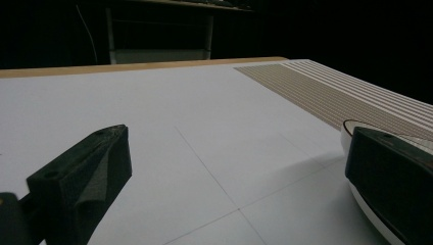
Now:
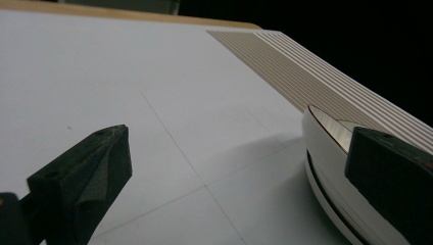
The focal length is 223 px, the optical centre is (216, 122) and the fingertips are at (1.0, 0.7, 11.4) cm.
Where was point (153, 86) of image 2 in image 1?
[185, 119]
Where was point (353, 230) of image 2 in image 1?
out of view
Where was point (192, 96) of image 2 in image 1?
[222, 125]
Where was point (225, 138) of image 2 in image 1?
[258, 162]
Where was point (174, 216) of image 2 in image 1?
[206, 241]
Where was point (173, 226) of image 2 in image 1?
out of view
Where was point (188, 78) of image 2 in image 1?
[218, 110]
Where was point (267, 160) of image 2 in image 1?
[306, 182]
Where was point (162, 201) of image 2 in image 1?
[195, 225]
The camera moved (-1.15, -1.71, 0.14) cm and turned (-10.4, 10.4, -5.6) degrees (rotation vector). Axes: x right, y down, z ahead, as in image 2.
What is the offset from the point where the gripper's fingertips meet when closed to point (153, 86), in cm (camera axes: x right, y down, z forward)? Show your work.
Same point in image 1: (185, 119)
Lens distortion: small
Corrected for the turn = (185, 119) rotated by (10.4, -10.4, 5.6) degrees = (144, 72)
Parallax in y = 72 - 86 = -14 px
Pixels from centre = 72 - 122 = -50 px
Depth = (focal length × move down - pixels from centre × move ahead) / parallax = (223 × (-1.71) - (-50) × 0.14) / (-14) = (-381.33 - (-7)) / (-14) = -374.33 / (-14) = 26.7 cm
Right of the camera = (x - centre x) × depth / focal length = (153 - 216) × 26.7 / 223 = -7.5 cm
Down from the camera = (y - centre y) × depth / focal length = (86 - 122) × 26.7 / 223 = -4.3 cm
From the fingertips = (right, down, depth) - fingertips = (-7.5, -4.3, 26.7) - (1.0, 0.7, 11.4) = (-8.5, -5.0, 15.3) cm
Would closing now pinch that exact spot? no
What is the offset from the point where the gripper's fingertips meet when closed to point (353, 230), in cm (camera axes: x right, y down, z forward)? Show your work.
Same point in image 1: out of view, so can't triangulate
Estimated depth ≈ 16.2 cm
Right of the camera ≈ 10.1 cm
Down from the camera ≈ 7.9 cm
From the fingertips = (right, down, depth) - fingertips = (10.1, 7.9, 16.2) - (1.0, 0.7, 11.4) = (9.1, 7.2, 4.8) cm
Would closing now pinch that exact spot? no
